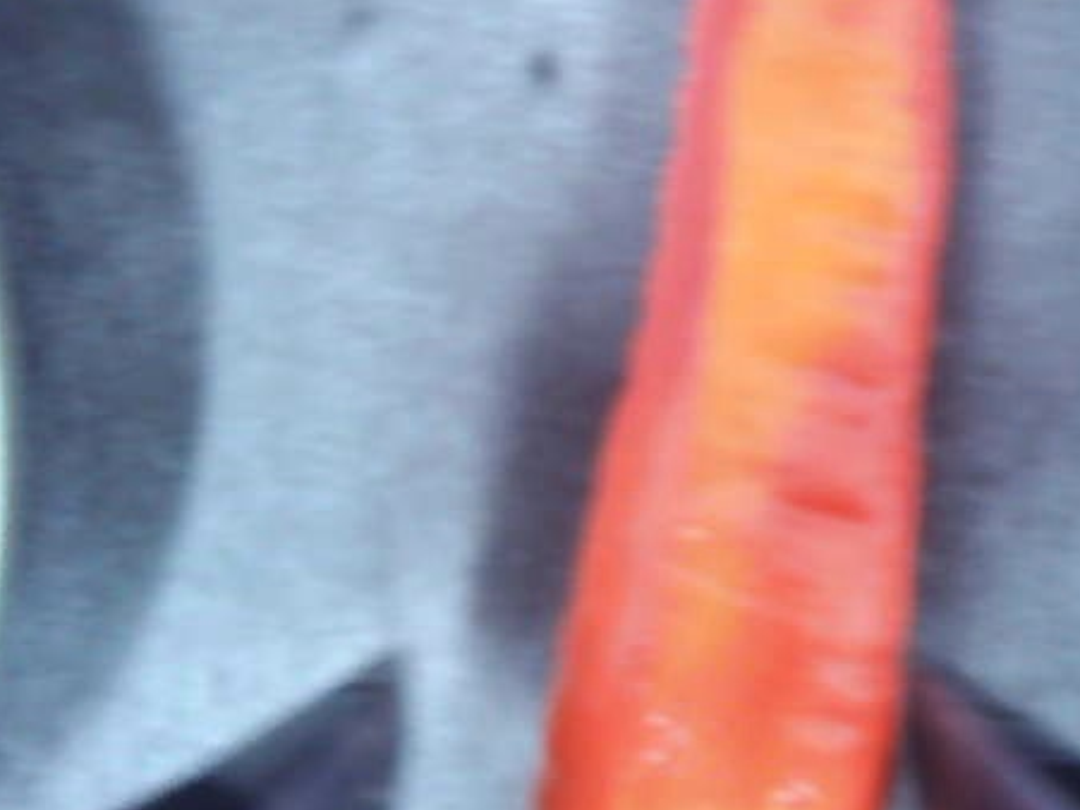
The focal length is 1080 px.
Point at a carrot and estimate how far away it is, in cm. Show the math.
Location: (738, 621)
Edges: (614, 419), (918, 456)
Apparent span = sqrt((918 - 614)^2 + (456 - 419)^2) = 306 px
True span: about 3.3 cm
Distance from the camera = focal length * true span / apparent span = 1080 * 3.3 / 306 = 11.6 cm
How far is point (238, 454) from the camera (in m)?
0.15
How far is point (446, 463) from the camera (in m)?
0.14
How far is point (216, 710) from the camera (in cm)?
15.2
